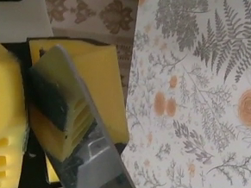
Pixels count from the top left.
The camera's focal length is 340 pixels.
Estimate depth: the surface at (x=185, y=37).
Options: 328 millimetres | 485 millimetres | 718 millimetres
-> 485 millimetres
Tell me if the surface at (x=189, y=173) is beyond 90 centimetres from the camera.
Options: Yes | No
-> No
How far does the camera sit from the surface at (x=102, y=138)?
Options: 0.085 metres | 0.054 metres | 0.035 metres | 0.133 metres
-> 0.085 metres
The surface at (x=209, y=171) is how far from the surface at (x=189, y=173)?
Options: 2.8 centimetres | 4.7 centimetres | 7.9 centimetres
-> 4.7 centimetres
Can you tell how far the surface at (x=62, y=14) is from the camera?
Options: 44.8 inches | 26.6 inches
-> 26.6 inches
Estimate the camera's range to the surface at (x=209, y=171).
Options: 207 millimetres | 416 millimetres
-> 416 millimetres
